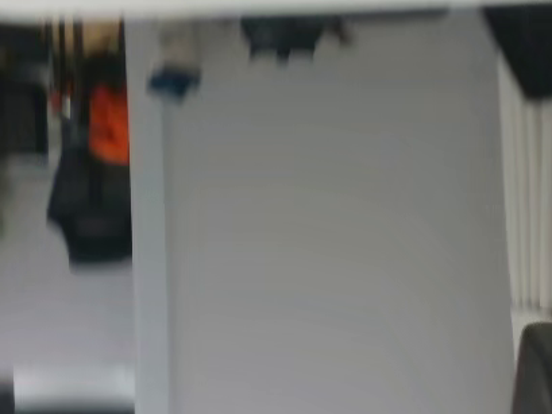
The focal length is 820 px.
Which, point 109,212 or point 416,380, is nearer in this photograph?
point 416,380

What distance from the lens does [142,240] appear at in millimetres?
1583

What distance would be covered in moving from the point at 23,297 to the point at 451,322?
294.4cm

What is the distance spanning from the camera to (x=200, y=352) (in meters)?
1.57

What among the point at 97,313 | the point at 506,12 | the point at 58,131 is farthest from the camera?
the point at 97,313

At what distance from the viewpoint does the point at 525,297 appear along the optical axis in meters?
1.40

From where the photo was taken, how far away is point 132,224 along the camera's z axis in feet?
5.20

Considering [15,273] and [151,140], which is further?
[15,273]

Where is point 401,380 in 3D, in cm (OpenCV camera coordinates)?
(22.9, 31.9, 151.0)

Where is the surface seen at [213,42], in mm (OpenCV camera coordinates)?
(-115, -306, 1536)

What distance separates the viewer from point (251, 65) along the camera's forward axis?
152.8 cm

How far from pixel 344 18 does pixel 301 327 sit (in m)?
0.57

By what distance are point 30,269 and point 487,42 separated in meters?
3.02

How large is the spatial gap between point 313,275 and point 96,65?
215.0cm

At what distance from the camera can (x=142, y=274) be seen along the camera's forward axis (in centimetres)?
158.5

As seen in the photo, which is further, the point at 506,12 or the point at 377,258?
the point at 377,258

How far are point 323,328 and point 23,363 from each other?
112.66 inches

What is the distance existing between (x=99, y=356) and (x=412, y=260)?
274.2 cm

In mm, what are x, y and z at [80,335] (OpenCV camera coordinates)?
(-921, 605, 3954)

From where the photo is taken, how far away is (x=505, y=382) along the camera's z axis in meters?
1.48

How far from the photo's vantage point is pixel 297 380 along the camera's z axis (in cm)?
154.2

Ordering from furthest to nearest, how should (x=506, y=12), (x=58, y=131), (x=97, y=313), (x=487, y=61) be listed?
(x=97, y=313) > (x=58, y=131) > (x=487, y=61) > (x=506, y=12)

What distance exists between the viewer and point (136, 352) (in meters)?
1.59
